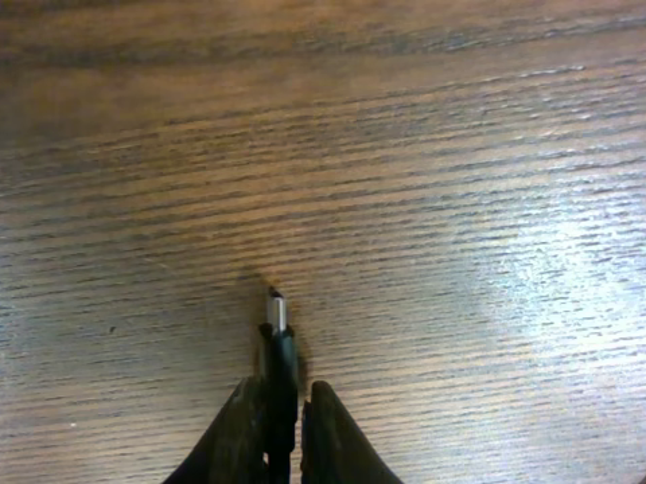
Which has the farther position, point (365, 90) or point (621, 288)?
point (621, 288)

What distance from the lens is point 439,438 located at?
0.362ft

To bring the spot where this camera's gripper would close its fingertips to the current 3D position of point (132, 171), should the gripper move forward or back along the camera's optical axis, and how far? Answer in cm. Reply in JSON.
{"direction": "back", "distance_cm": 1.8}

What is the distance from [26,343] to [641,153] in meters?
0.129

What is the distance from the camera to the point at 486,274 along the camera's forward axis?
9.3 centimetres

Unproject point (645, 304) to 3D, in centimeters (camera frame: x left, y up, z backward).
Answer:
(-7.1, -1.4, -10.2)

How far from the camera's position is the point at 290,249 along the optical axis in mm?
86

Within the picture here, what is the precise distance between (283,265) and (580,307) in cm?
6.6

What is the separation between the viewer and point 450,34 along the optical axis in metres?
0.075

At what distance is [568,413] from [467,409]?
26 mm

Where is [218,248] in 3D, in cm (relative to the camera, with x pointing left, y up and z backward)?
(2.0, -0.1, -8.4)

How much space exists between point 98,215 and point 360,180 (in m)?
0.049

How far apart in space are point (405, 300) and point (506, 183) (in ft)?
0.099

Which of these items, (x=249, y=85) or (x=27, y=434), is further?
(x=27, y=434)

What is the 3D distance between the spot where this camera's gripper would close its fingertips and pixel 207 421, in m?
0.021

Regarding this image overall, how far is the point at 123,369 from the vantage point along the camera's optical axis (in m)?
0.092

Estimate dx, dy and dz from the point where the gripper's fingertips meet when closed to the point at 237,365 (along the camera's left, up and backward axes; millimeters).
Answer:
(11, 7, 0)

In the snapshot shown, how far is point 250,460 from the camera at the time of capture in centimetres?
7.4

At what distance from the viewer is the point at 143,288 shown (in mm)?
85

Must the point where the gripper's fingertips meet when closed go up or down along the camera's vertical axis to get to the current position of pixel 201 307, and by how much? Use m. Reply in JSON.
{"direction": "up", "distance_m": 0.021}

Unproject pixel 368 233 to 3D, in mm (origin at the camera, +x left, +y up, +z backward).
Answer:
(-9, 2, -87)

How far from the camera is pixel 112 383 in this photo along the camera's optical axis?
93 millimetres

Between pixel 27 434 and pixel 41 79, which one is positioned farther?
pixel 27 434

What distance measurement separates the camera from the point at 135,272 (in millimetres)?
84
